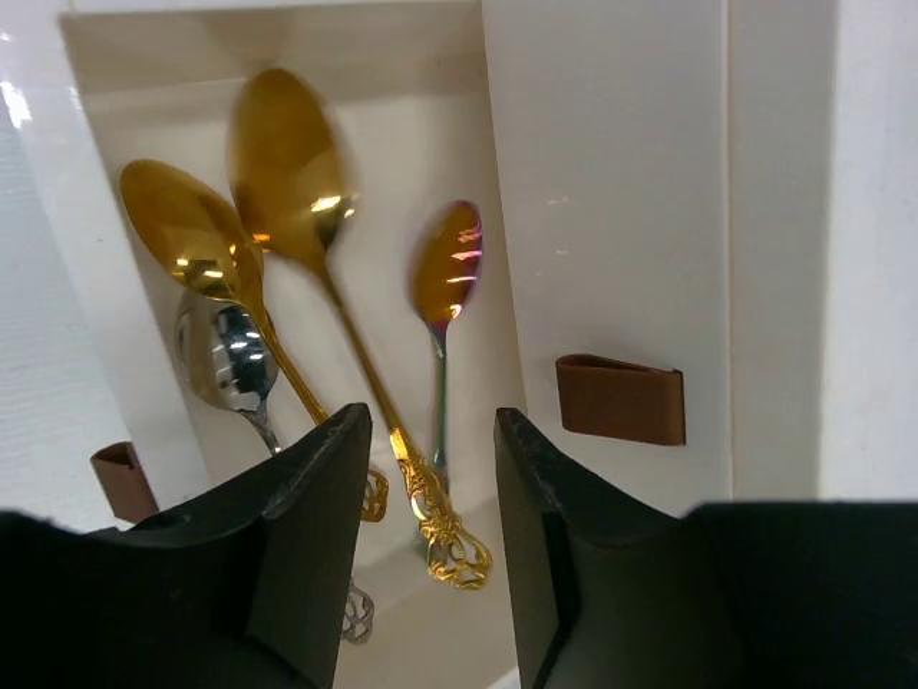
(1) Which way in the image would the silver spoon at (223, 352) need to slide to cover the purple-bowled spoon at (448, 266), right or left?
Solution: right
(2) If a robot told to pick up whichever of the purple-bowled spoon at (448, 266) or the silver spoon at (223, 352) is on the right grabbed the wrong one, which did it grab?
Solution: the silver spoon
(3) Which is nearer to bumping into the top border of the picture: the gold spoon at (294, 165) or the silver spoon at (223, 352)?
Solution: the gold spoon
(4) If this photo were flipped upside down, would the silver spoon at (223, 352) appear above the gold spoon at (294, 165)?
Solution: yes
